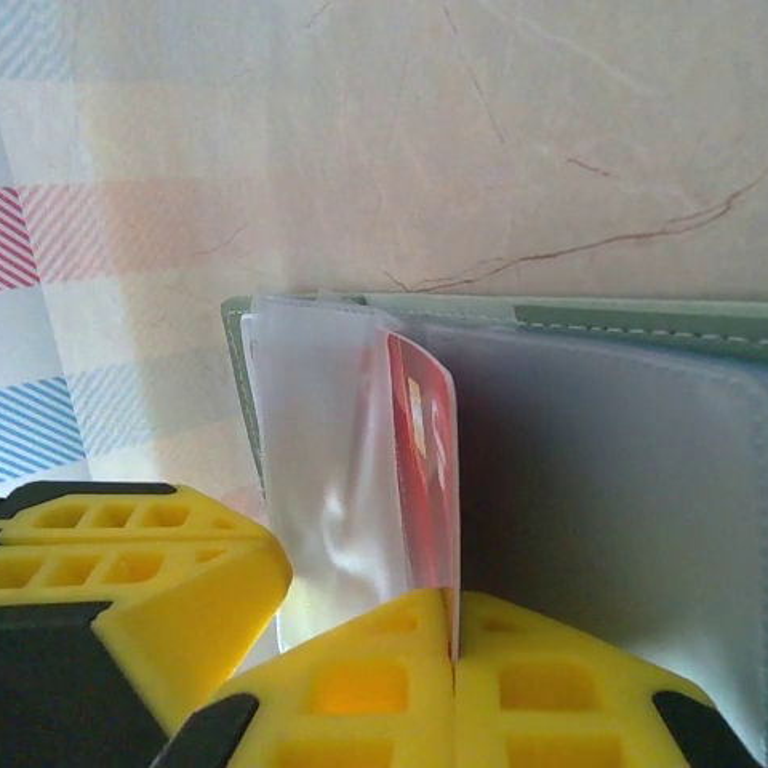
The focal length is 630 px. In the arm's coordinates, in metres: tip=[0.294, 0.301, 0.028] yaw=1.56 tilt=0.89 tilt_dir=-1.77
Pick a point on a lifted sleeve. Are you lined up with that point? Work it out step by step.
Lifted sleeve: at (316, 466)
Spot straight below the gripper: (524, 583)
Error right in the picture ≈ -0.062 m
Error up in the picture ≈ 0.000 m
Picture right, in the arm's axes = (cos(yaw), sin(yaw)) = (cos(1.56), sin(1.56)) = (0.011, 1.000)
Picture up, in the arm's axes = (-sin(yaw), cos(yaw)) = (-1.000, 0.011)
Move = error right × picture right + error up × picture up = -0.062 × (0.011, 1.000) + 0.000 × (-1.000, 0.011) = (-0.001, -0.062) m
Goal = tip + move = (0.294, 0.301) + (-0.001, -0.062) = (0.293, 0.239) m
Distance to move = √((-0.001)² + (-0.062)²) = 0.062 m
Lined up (within 0.02 m)? 0.062 ≥ 0.02, so no
